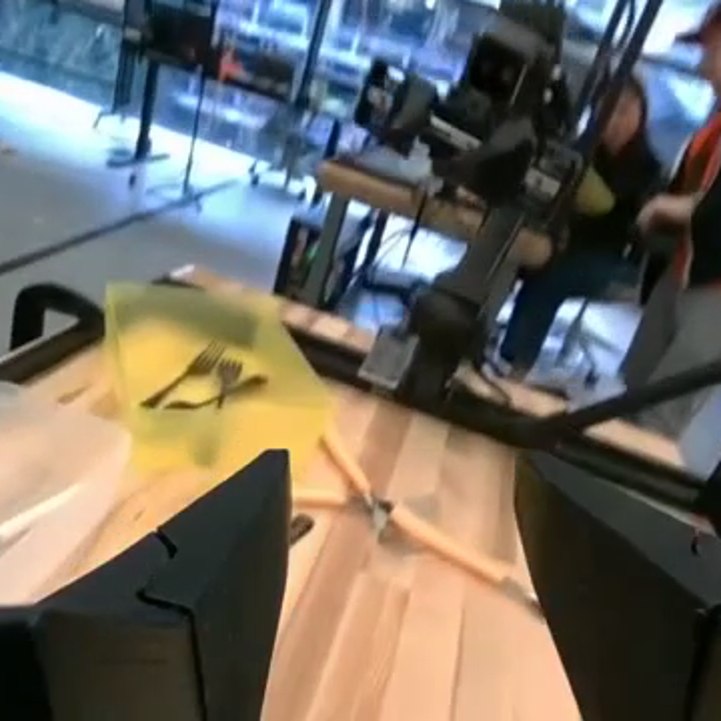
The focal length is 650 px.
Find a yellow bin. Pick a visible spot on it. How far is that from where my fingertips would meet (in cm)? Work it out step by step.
Where the fingertips would meet: pixel (405, 480), depth ≈ 11.0 cm
Yellow bin: pixel (167, 321), depth ≈ 75.2 cm
Forward = object depth − fingertip depth = 75.2 − 11.0 = 64.2 cm
Right of the fingertips ≈ -21.6 cm
Down from the fingertips ≈ -7.2 cm
Total distance = √(forward² + right² + down²) = √(64.2² + (-21.6)² + (-7.2)²) = 68.1 cm
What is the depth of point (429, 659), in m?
0.460
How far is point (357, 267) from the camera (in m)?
2.977
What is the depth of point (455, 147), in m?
0.514
